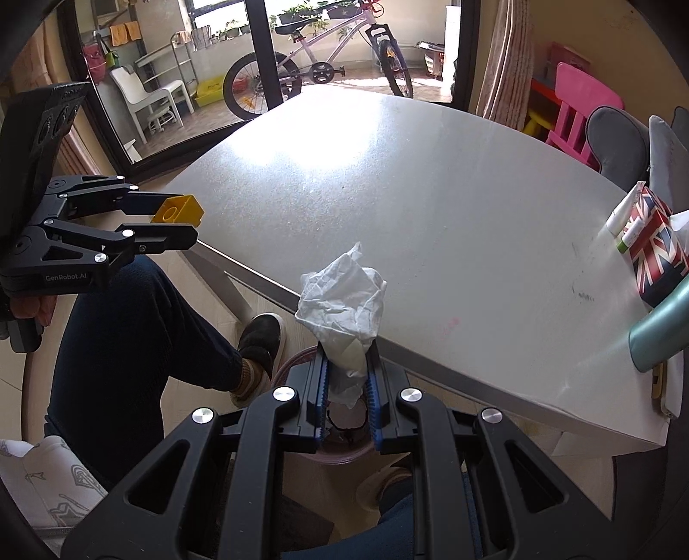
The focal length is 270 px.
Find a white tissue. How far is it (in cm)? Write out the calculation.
Position in the image: (340, 302)
Opposite edges: (295, 315), (378, 328)
Apparent span = √((378 - 295)² + (328 - 315)²) = 84 px
Physical span ≈ 3.6 cm
Depth = focal length · physical span / apparent span = 270 · 3.6 / 84 = 11.6 cm
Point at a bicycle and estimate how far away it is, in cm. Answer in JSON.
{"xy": [242, 86], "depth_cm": 122.8}
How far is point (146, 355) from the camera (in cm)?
21.7
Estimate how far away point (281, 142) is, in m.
0.40
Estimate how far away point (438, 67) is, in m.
1.77
